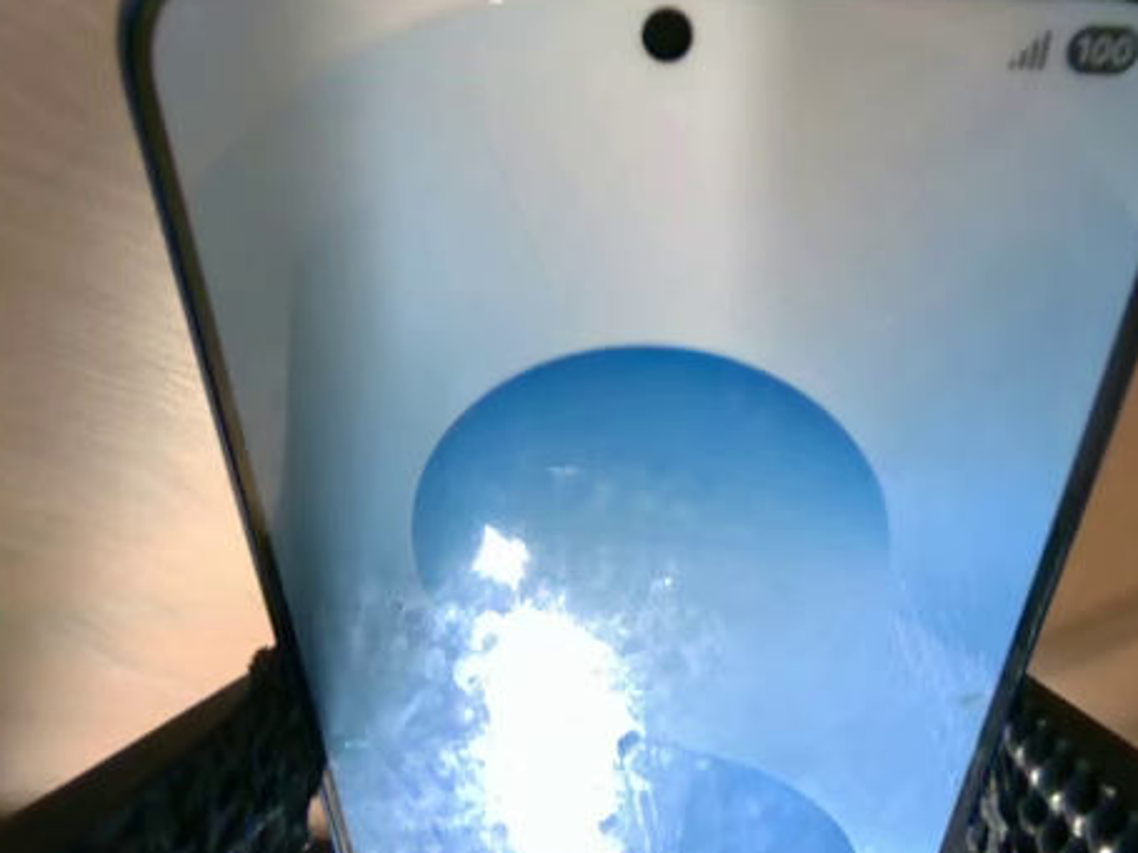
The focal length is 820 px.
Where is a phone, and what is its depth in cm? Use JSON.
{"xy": [671, 256], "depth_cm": 6.7}
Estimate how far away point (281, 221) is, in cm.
6.5
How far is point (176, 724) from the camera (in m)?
0.076
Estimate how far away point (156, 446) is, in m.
0.162
